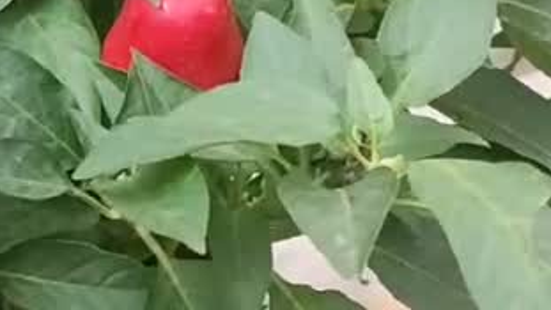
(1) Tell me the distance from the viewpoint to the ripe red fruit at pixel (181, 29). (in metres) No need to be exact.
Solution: Around 0.57 metres
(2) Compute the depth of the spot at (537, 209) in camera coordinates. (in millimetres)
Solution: Around 504 millimetres
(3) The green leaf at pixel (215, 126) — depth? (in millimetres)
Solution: Around 507 millimetres
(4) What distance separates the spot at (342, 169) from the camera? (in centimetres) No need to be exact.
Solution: Around 53 centimetres
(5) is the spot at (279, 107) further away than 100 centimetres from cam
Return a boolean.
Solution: False
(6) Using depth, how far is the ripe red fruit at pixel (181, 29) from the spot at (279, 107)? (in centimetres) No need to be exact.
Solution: Around 6 centimetres
